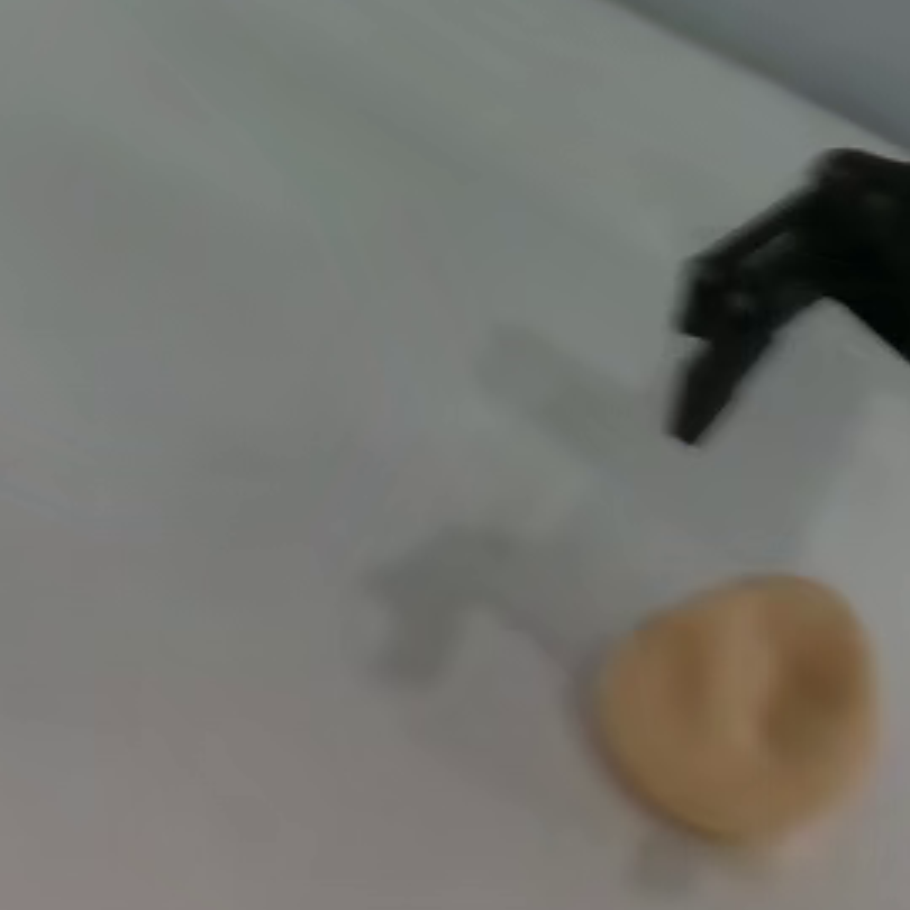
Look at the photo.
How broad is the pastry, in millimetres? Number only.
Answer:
63
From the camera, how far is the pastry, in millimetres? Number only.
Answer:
440
